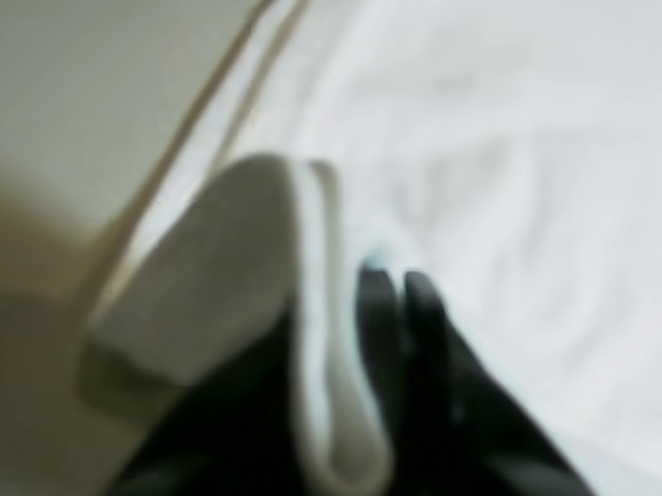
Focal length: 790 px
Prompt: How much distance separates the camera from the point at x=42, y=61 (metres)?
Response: 0.179 metres.

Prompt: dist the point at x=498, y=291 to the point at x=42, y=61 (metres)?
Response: 0.122 metres.

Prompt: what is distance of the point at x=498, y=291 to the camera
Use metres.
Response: 0.208 metres.

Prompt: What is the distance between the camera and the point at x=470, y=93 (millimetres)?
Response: 223 millimetres.

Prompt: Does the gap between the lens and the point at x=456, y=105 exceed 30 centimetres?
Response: Nope.

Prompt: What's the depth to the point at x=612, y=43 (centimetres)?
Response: 25.0 centimetres.

